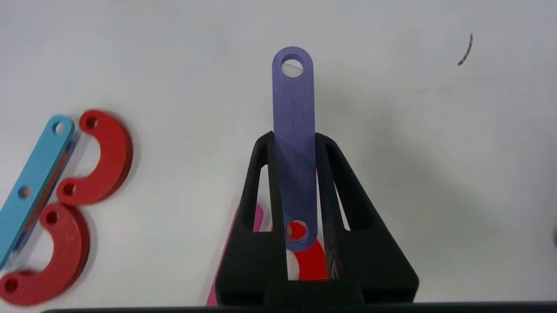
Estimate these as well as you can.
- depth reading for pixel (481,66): 20.0 cm.
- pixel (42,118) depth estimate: 21.9 cm.
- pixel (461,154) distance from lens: 18.9 cm.
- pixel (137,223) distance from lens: 19.7 cm.
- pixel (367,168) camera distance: 19.2 cm.
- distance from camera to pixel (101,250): 19.5 cm.
